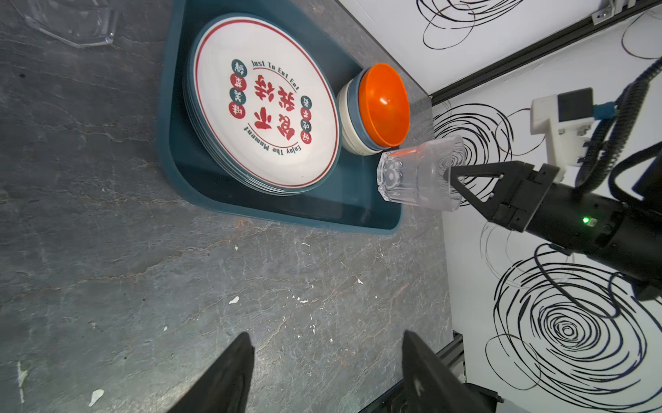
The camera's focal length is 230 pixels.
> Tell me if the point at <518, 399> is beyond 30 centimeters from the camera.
Yes.
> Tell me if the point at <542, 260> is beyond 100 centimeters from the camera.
No.
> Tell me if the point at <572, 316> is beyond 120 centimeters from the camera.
No.
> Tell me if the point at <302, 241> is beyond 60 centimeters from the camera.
No.
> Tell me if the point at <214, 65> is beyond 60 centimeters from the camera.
No.
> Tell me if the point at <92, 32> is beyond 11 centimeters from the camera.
Yes.
